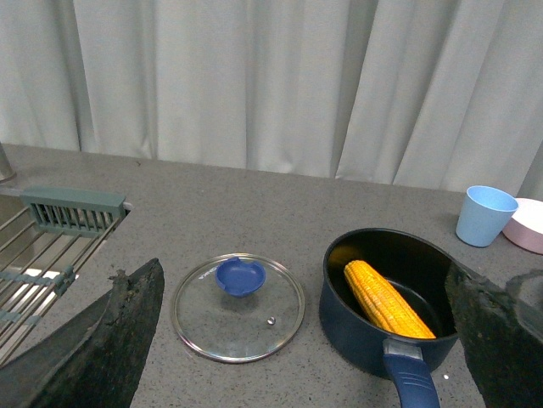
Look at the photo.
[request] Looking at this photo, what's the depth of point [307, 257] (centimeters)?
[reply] I'd say 51.8 centimeters.
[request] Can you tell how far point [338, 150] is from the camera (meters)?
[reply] The camera is 0.706 meters from point [338, 150].
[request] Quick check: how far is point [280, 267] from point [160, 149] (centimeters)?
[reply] Approximately 42.6 centimeters.
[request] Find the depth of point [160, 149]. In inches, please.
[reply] Maybe 29.5 inches.
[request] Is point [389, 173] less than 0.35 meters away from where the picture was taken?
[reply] No
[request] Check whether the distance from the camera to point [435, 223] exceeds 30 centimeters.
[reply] Yes
